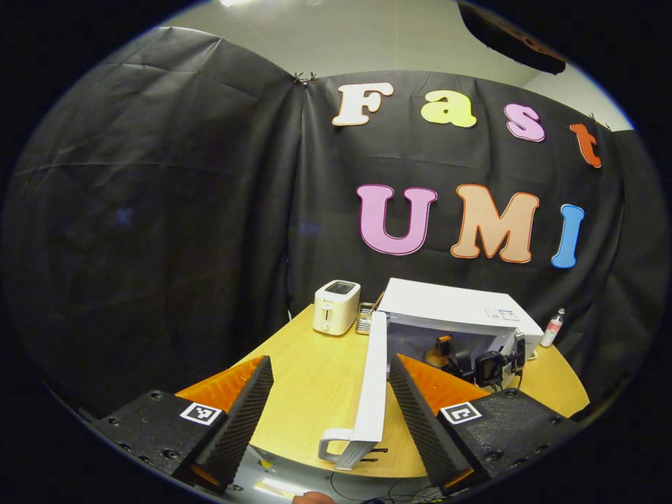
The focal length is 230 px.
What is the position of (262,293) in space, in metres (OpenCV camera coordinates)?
(-0.306, 0.196, 0.890)

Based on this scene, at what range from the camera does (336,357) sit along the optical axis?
1.988ft

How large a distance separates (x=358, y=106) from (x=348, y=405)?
122.5 cm

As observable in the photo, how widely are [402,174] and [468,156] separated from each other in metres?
0.28

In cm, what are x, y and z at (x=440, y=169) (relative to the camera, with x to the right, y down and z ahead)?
(39.4, -35.5, 74.2)

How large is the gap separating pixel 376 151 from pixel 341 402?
3.173ft

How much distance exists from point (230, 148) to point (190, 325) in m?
0.66

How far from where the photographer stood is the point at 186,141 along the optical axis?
1.529 ft

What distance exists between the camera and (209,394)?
7.7cm

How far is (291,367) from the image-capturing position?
0.54m

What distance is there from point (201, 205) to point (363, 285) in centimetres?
70.0

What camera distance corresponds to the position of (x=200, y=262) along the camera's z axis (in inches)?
23.76

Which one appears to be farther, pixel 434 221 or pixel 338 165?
pixel 338 165

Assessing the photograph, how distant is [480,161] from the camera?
671 mm

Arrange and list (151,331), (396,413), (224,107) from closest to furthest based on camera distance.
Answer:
(396,413)
(151,331)
(224,107)

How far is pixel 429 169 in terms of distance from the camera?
2.494 feet

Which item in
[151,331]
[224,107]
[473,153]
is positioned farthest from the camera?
[473,153]

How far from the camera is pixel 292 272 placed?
3.391 ft

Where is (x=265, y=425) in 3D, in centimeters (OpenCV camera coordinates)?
(-14.3, 40.2, 31.7)

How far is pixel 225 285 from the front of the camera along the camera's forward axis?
0.70 meters

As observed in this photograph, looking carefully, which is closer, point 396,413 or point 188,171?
point 396,413

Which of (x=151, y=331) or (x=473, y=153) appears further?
(x=473, y=153)

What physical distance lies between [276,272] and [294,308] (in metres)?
0.24
